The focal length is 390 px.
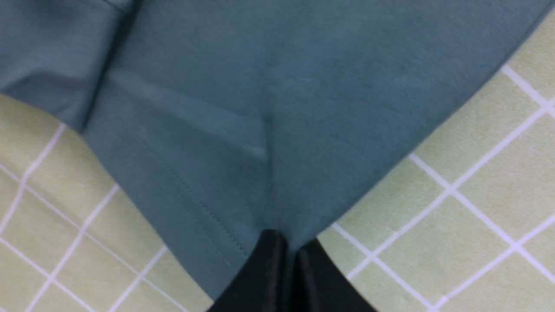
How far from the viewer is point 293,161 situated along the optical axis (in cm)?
16.2

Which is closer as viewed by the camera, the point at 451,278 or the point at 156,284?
the point at 451,278

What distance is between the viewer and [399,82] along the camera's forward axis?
15.5 cm

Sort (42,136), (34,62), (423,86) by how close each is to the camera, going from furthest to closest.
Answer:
(42,136) > (34,62) > (423,86)

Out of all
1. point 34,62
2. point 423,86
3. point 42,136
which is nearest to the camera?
point 423,86

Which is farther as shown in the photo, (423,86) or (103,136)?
(103,136)

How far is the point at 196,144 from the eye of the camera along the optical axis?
0.178 m

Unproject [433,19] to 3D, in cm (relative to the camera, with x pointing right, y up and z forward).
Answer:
(5.8, 5.3, 14.8)

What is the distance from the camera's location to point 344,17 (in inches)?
6.05

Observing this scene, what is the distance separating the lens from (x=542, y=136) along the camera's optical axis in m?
0.155

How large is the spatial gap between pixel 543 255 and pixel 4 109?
0.263 metres

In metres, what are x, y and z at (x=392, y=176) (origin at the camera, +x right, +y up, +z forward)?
(0.050, -0.007, 0.172)

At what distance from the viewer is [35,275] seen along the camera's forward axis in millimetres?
230

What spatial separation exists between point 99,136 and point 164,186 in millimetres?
40

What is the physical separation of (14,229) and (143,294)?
81 mm

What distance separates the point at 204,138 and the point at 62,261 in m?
0.121

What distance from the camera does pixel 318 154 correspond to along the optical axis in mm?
161

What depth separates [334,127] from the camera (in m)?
0.161

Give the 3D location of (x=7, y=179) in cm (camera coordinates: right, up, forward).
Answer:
(-14.5, -1.0, 21.0)

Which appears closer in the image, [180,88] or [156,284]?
[180,88]

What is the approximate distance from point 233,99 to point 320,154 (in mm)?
46

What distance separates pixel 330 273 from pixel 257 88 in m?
0.099

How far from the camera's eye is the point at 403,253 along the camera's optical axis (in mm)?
182
